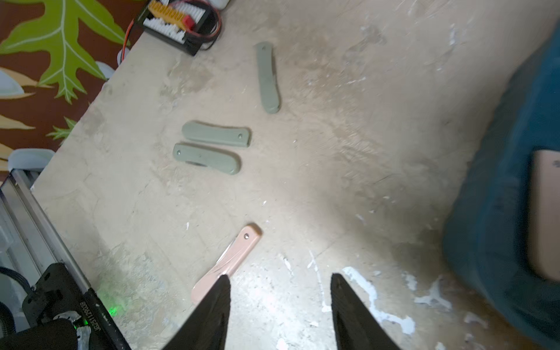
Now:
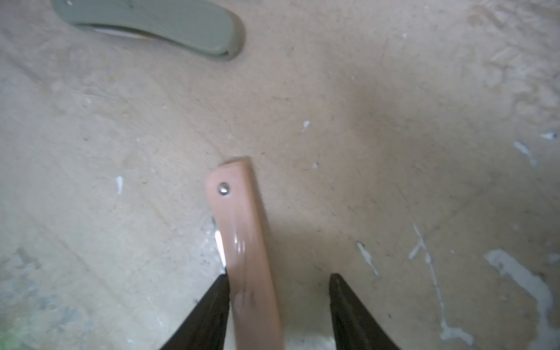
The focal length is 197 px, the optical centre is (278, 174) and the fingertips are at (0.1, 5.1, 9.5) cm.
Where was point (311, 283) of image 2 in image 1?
[263, 277]
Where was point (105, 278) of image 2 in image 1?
[177, 268]
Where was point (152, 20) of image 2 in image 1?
[207, 161]
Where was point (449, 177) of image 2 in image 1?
[326, 229]
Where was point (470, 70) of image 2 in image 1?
[335, 180]
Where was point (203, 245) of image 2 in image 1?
[218, 255]
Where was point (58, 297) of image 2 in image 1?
[157, 275]
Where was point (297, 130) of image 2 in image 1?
[261, 205]
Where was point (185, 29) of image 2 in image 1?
[218, 165]
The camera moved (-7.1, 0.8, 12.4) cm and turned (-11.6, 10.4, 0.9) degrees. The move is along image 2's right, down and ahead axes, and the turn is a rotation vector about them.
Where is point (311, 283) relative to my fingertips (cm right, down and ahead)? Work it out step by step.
In image 1: (263, 277)
Lens distortion: small
Corrected for the turn = (263, 277) rotated by (11.6, -10.4, -0.9) degrees = (230, 233)
Parallax in x = 230 − 311 = -81 px
Pixels from centre = 230 − 278 = -48 px
Depth = (focal length × move right − pixels from centre × move ahead) / parallax = (197 × (-7.1) − (-48) × 12.4) / (-81) = (-1398.7 − (-595.2)) / (-81) = -803.5 / (-81) = 9.9 cm
Right of the camera ≈ 1.7 cm
Down from the camera ≈ 5.1 cm
Offset = (right, down, depth) − fingertips = (1.7, 5.1, 9.9) − (0.1, 5.1, 9.5) = (1.6, 0.0, 0.4) cm
Between the fingers? yes
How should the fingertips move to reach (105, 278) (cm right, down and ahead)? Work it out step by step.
In image 1: (177, 268)
Lens distortion: small, but non-square pixels can throw off triangulation
Estimated depth ≈ 10.6 cm
Right of the camera ≈ -9.3 cm
Down from the camera ≈ 5.2 cm
Offset = (right, down, depth) − fingertips = (-9.3, 5.2, 10.6) − (0.1, 5.1, 9.5) = (-9.4, 0.1, 1.1) cm
Between the fingers? no
